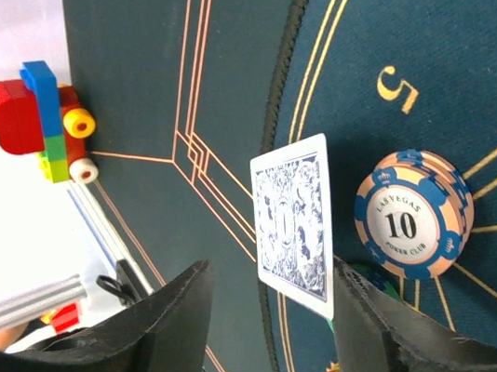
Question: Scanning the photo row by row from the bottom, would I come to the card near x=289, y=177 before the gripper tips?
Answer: no

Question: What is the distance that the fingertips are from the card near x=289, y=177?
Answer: around 4.8 centimeters

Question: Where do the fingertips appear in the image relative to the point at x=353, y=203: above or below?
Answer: below

